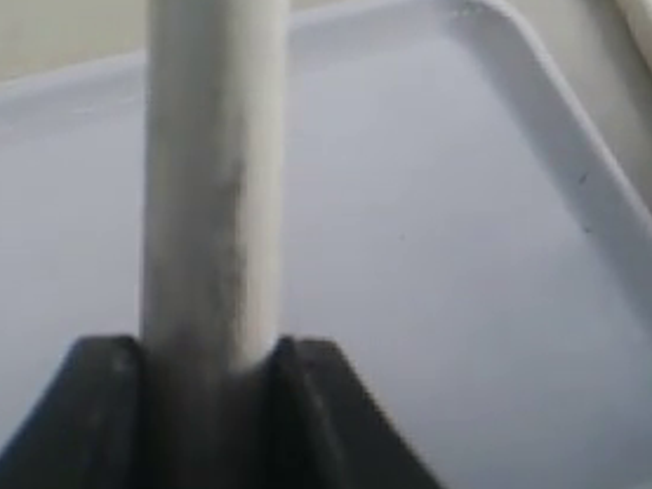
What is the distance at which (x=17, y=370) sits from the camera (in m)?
0.322

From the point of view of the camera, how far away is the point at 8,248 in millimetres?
336

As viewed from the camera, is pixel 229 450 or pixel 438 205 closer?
pixel 229 450

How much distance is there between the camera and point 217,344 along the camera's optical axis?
0.349ft

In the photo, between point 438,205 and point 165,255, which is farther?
point 438,205

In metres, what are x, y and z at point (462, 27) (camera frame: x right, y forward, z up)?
(0.049, 0.417, 0.078)

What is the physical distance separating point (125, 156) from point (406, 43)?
0.369 ft

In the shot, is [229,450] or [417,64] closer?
[229,450]

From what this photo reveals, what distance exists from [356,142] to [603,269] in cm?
8.9

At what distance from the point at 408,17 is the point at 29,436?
1.097 feet

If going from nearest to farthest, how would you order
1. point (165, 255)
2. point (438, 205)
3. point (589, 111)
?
point (165, 255)
point (438, 205)
point (589, 111)

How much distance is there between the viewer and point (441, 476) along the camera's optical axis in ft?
1.129

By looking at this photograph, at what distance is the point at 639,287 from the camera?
38.9cm

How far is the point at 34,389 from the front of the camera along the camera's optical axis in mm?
321

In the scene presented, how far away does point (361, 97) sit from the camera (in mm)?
394

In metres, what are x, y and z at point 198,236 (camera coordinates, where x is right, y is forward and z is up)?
(-0.012, 0.106, 0.001)

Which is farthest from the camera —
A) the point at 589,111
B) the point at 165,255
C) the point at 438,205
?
the point at 589,111

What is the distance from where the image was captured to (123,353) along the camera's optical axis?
11.0 centimetres

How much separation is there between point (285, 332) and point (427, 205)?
2.68 inches

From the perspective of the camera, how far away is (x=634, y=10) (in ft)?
1.453

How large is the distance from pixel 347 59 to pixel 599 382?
0.131 metres

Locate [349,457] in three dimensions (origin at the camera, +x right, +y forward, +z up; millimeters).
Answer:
(2, 94, -17)
